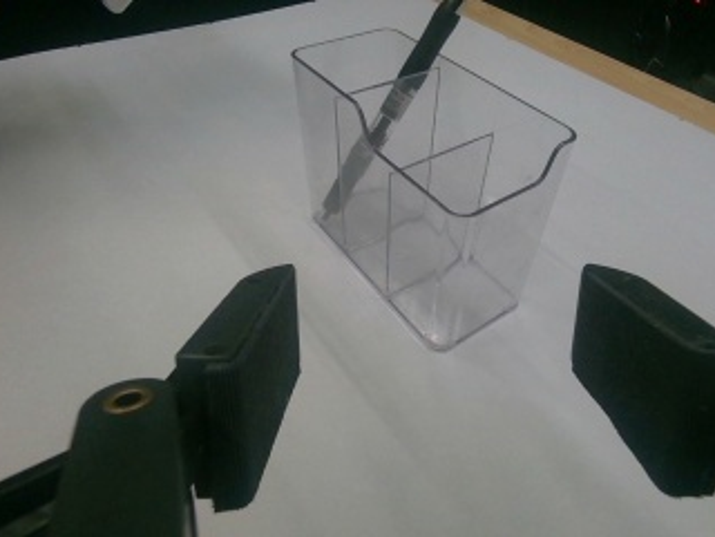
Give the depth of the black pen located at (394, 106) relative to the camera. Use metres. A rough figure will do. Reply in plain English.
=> From the viewpoint of this photo, the black pen located at (394, 106) is 0.23 metres away.
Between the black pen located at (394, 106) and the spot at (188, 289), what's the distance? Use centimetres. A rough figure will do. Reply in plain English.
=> Between the black pen located at (394, 106) and the spot at (188, 289), the distance is 14 centimetres.
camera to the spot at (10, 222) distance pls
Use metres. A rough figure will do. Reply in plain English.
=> The estimated depth of the spot at (10, 222) from the camera is 0.30 metres.
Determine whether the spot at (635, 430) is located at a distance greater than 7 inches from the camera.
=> Nope
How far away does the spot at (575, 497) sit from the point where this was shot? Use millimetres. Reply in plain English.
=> The camera sees the spot at (575, 497) at a depth of 185 millimetres.
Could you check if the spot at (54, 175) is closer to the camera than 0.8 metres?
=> Yep
